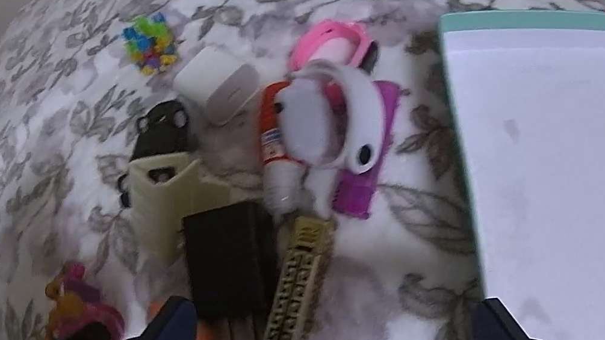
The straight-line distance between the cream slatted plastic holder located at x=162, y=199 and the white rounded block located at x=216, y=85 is 85 mm.
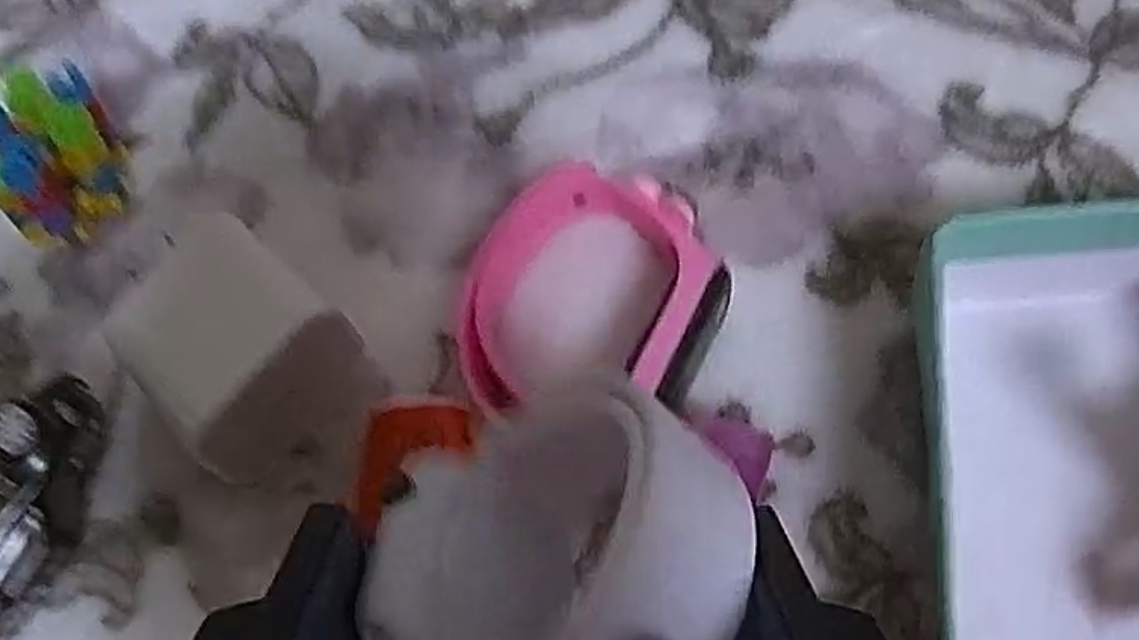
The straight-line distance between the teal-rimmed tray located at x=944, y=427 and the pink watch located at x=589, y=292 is 83 mm.
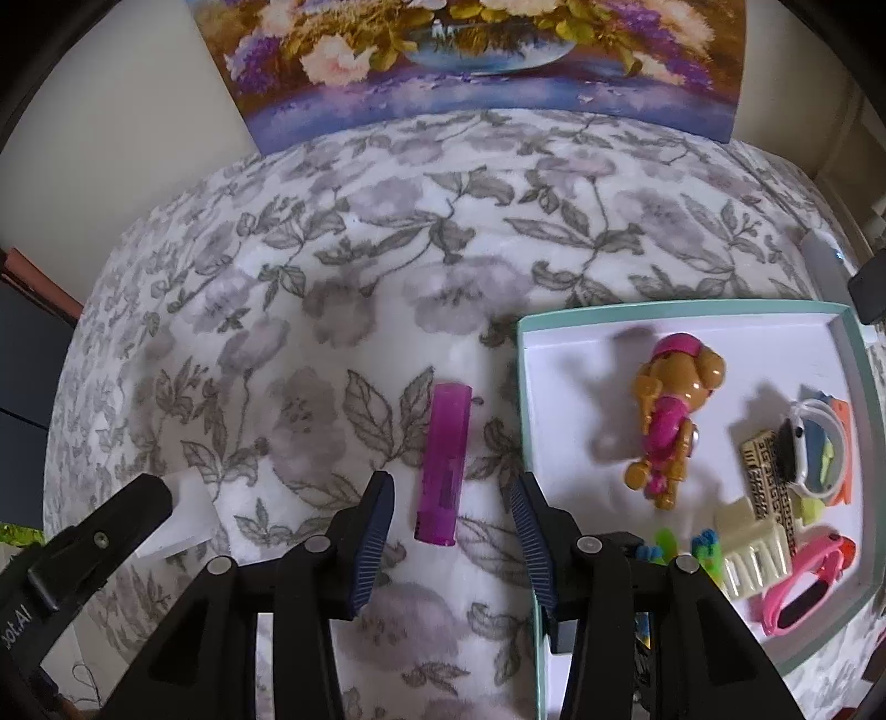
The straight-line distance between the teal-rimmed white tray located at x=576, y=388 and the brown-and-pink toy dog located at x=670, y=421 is 57 mm.
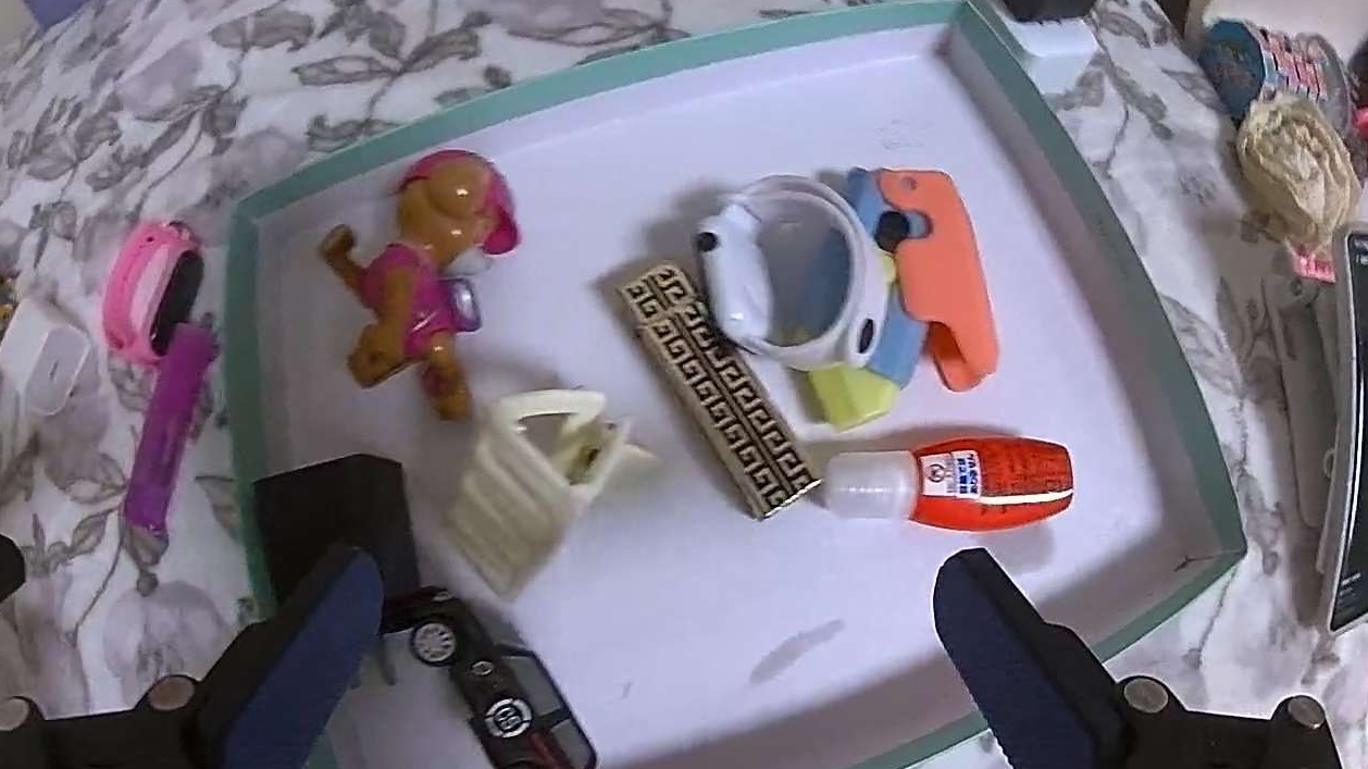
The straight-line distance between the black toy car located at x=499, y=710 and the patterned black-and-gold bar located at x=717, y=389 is 105 mm.
